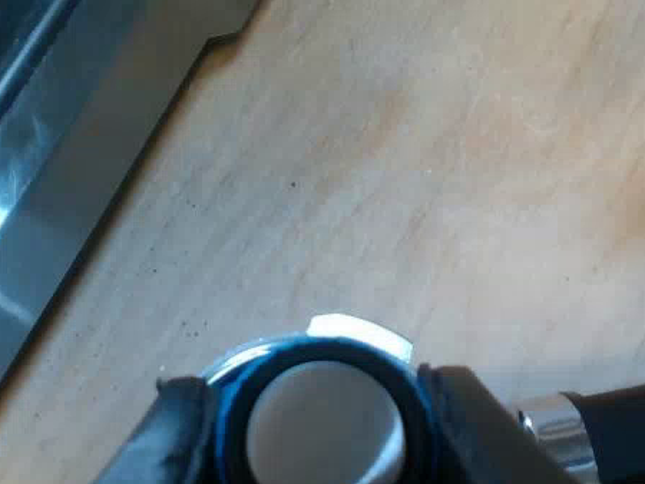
(1) camera to point (171, 52) distance pls
Measure in centimetres.
Solution: 21 centimetres
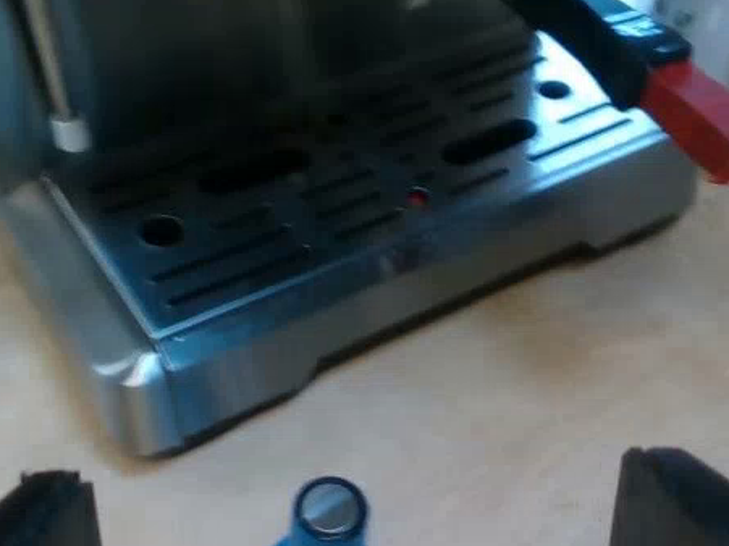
(2) camera to the steam wand seen at (42, 47) distance pls
Measure in centimetres.
Solution: 38 centimetres
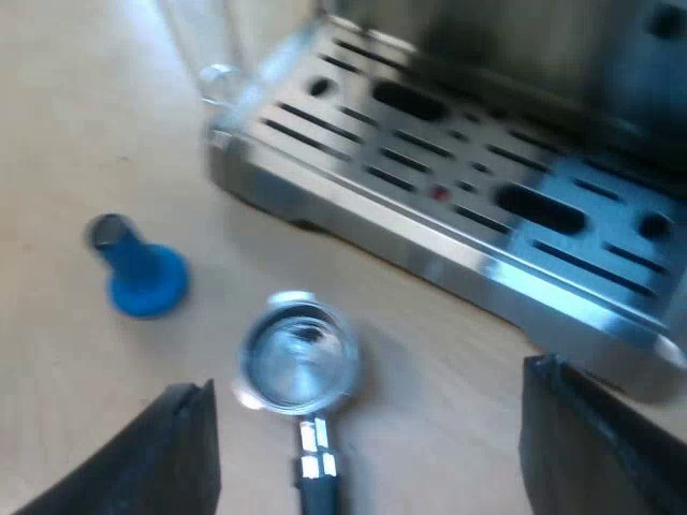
(3) camera to the handle seen at (315, 483) distance pls
Measure in centimetres.
Solution: 33 centimetres
